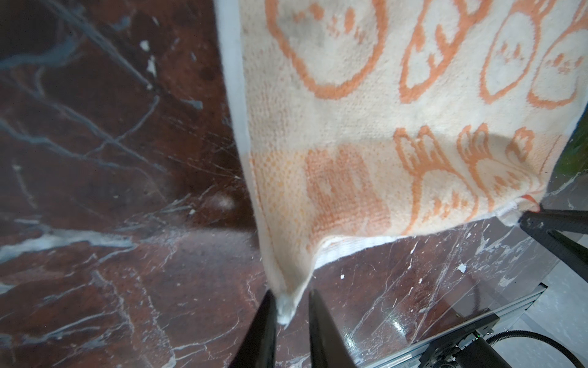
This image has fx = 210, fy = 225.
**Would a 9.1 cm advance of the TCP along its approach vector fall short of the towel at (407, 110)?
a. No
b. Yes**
a

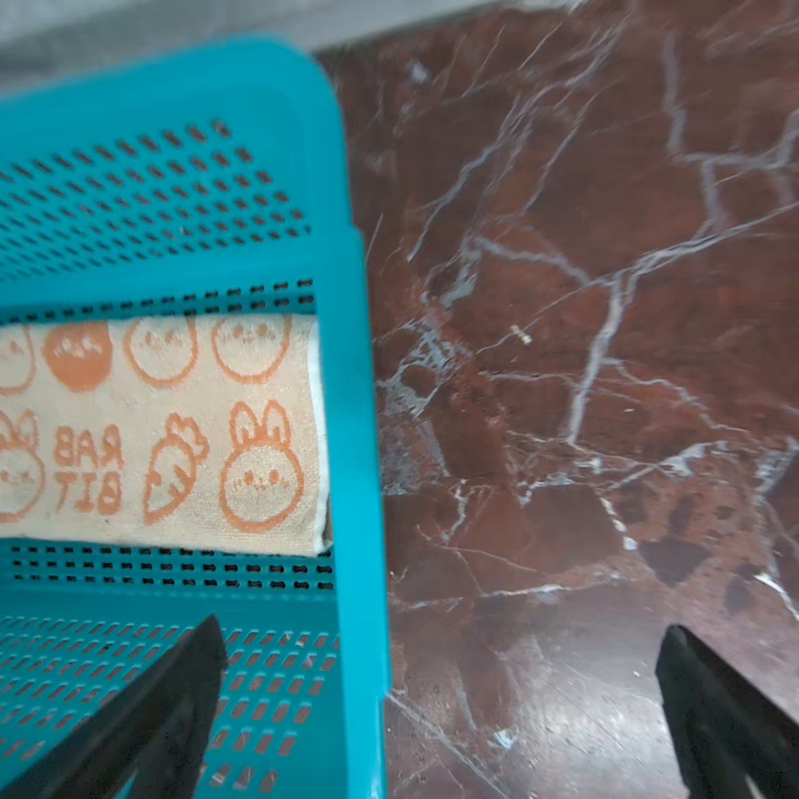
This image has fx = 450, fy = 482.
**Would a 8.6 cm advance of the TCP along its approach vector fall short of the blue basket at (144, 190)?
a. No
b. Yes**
b

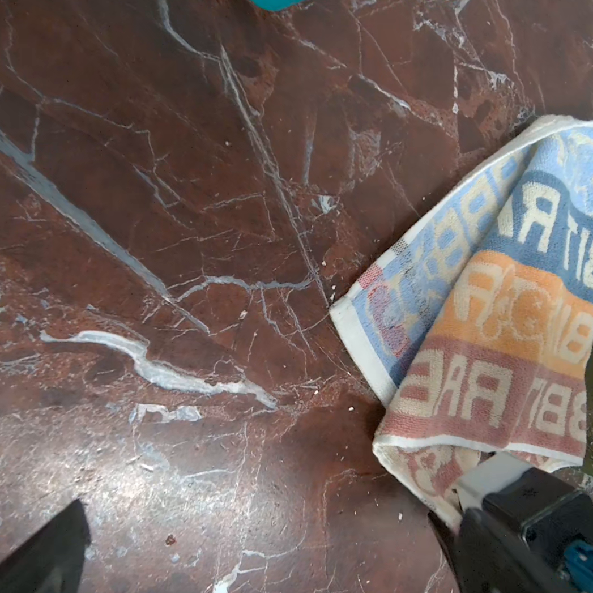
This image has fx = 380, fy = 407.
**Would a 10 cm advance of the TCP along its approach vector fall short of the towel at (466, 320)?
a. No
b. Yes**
b

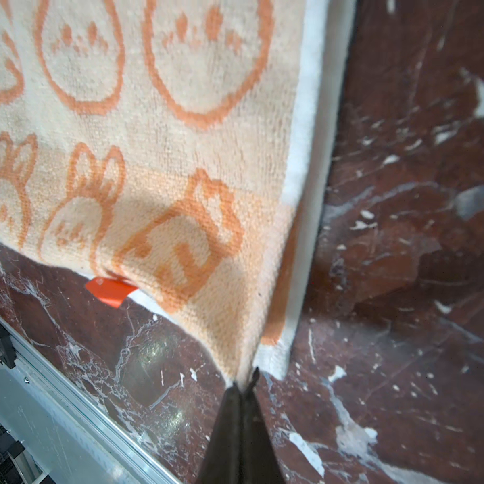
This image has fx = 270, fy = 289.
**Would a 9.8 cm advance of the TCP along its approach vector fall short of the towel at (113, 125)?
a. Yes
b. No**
b

